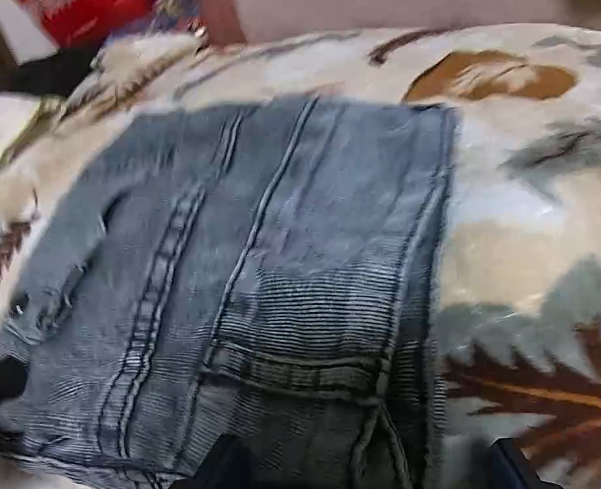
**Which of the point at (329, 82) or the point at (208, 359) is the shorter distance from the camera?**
the point at (208, 359)

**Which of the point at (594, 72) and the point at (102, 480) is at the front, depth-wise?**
the point at (102, 480)

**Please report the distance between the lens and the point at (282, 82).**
around 359 millimeters

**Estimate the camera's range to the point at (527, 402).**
around 105 millimeters

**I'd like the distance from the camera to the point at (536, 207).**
around 159 millimeters

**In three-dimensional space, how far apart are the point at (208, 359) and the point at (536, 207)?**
around 149 millimeters

